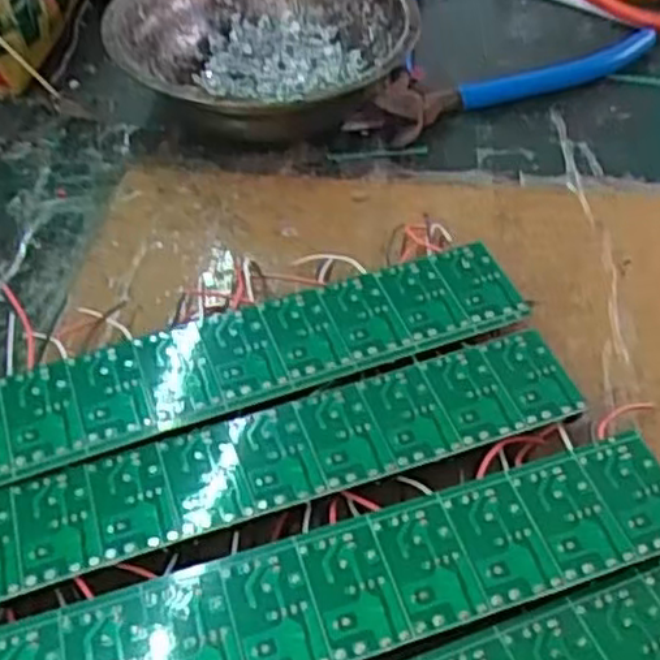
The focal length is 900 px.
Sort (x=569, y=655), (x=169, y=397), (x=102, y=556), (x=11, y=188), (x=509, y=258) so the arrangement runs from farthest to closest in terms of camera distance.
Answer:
(x=11, y=188) > (x=509, y=258) > (x=169, y=397) > (x=102, y=556) > (x=569, y=655)

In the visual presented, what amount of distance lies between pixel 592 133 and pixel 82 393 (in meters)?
0.236

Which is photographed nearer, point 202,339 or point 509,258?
point 202,339

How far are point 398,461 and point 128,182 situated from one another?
17.8 centimetres

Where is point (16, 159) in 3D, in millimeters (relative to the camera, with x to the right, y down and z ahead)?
(-131, -71, 386)

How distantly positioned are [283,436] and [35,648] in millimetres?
84

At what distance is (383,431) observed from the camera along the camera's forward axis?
0.859 feet

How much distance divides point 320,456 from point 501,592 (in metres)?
0.064

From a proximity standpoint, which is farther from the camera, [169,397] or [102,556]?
[169,397]

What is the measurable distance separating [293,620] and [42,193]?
0.724 ft

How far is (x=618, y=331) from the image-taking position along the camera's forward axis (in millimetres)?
304

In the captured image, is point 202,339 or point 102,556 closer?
point 102,556

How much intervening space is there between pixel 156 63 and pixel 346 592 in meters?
0.263

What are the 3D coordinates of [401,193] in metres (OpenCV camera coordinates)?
(0.028, -0.054, 0.354)

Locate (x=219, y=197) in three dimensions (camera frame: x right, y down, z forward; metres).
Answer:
(-0.043, -0.052, 0.359)

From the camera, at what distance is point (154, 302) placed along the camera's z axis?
322 mm

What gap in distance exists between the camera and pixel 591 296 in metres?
0.313

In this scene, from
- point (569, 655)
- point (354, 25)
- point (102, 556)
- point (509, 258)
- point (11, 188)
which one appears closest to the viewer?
point (569, 655)

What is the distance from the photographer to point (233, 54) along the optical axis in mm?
411

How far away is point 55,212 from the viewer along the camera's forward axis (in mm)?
361

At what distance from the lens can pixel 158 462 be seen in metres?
0.258

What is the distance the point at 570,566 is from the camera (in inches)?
8.93

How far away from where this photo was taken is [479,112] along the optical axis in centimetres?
39.1
